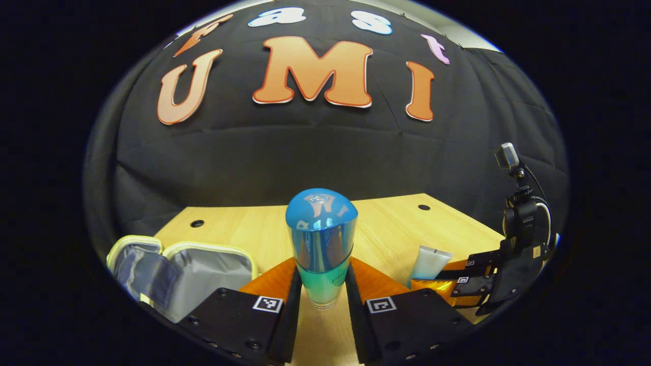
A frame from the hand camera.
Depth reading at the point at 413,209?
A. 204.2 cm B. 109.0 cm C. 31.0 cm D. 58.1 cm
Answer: D
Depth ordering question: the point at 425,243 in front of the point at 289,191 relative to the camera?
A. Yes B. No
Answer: A
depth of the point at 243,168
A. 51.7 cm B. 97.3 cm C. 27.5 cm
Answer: A
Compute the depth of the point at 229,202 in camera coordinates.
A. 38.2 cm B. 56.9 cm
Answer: B
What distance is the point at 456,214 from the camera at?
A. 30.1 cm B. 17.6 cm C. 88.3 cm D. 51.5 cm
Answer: D
